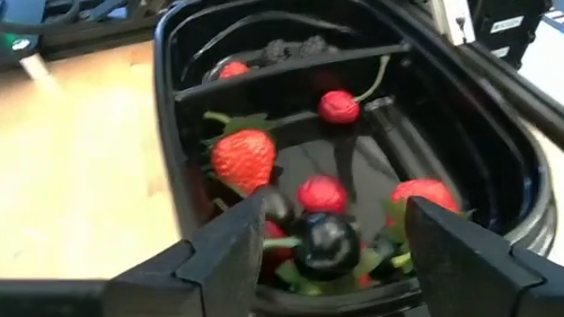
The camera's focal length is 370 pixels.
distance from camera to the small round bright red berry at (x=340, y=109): 9 inches.
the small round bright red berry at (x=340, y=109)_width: 1 inch.
